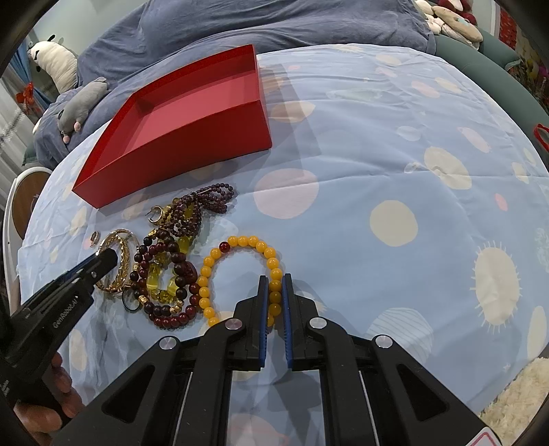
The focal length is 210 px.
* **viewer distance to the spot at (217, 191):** 15.8 centimetres
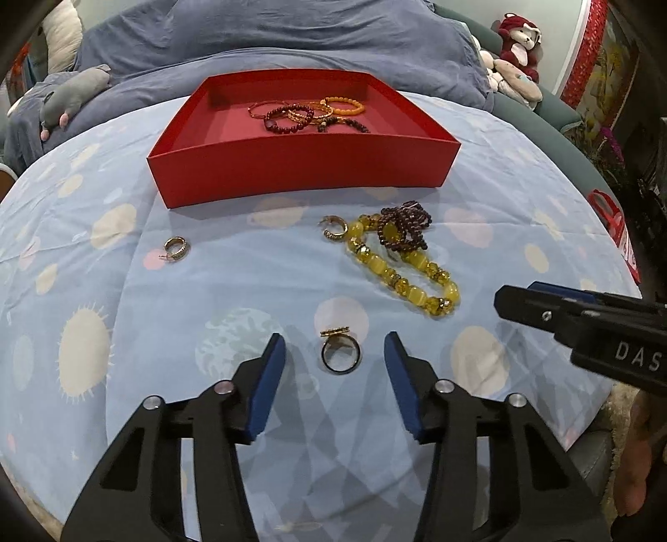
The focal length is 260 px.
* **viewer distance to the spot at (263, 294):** 14.0 centimetres
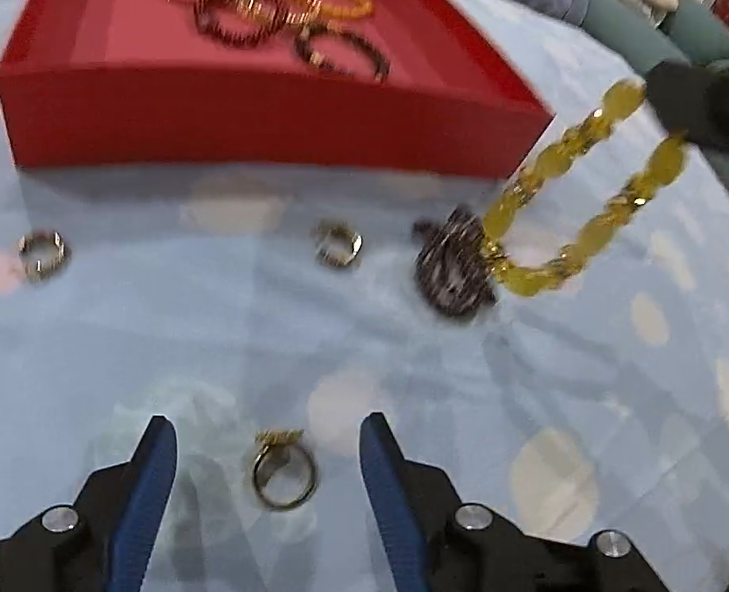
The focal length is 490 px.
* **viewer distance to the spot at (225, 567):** 11.5 centimetres
